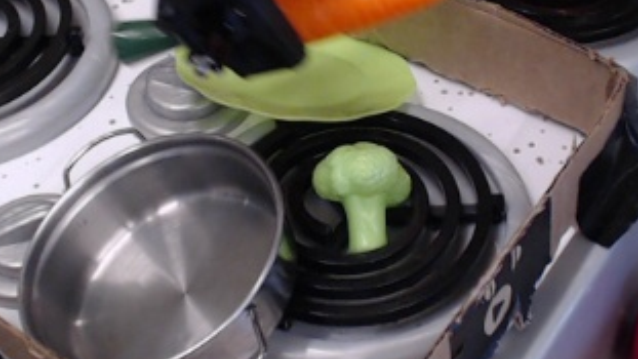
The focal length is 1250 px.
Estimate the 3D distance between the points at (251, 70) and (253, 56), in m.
0.008
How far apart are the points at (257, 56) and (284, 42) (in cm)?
1.9
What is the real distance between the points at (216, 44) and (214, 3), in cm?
1.4
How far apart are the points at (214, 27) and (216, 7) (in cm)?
0.8
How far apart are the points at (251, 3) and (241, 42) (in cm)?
3.1
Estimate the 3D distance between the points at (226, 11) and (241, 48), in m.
0.03
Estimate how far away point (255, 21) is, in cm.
41.4
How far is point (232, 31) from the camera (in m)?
0.42
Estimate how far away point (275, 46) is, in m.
0.43
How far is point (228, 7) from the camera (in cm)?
40.9
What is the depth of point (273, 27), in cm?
42.3
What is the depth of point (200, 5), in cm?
40.9
